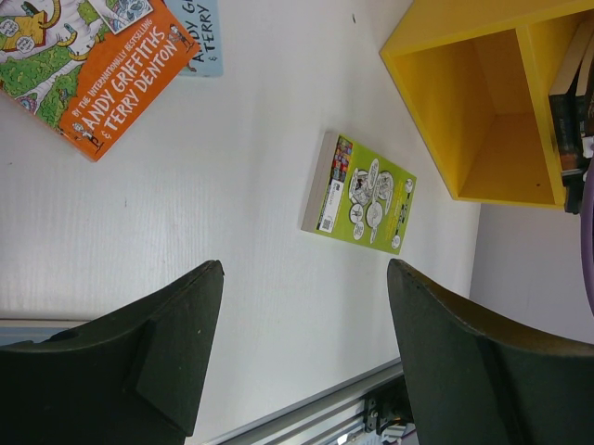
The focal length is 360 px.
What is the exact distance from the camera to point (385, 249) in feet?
1.816

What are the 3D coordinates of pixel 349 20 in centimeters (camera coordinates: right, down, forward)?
(6.3, -26.6, 47.3)

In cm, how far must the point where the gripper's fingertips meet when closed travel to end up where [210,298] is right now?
3.9

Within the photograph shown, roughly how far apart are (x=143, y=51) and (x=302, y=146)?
0.214 metres

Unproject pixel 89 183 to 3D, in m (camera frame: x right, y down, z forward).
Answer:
(-0.178, -0.034, 0.302)

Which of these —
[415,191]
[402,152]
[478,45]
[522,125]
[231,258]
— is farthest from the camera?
[522,125]

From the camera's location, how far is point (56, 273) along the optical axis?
0.295 metres

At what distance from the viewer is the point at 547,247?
745 mm

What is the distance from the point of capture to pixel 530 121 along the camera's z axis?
27.87 inches

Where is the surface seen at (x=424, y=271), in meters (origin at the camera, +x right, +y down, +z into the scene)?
(0.232, 0.091, 0.685)

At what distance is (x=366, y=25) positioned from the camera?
494mm

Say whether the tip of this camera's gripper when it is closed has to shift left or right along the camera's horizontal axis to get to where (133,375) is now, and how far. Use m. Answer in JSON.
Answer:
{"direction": "left", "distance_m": 0.036}

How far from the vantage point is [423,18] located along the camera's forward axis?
504mm

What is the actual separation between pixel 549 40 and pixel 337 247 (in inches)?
14.40

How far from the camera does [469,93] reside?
2.221 ft

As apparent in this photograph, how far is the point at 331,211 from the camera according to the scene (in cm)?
46.5

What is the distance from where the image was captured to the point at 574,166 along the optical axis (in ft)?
1.687

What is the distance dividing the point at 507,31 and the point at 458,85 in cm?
11.8

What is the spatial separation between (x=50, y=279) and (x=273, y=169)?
0.242m

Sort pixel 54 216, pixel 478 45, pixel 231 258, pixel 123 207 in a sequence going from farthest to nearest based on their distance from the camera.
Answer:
pixel 478 45 > pixel 231 258 > pixel 123 207 > pixel 54 216

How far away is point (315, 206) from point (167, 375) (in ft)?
1.225

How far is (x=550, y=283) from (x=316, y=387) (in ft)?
1.808

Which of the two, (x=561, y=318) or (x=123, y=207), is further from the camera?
(x=561, y=318)

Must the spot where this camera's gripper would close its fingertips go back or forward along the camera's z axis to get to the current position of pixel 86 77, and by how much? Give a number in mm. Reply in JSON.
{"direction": "forward", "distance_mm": 107}

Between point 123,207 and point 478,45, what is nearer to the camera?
point 123,207

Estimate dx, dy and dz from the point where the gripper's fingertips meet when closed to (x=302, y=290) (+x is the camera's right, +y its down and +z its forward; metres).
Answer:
(0.000, 0.070, 0.331)

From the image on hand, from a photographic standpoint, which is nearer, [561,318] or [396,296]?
[396,296]
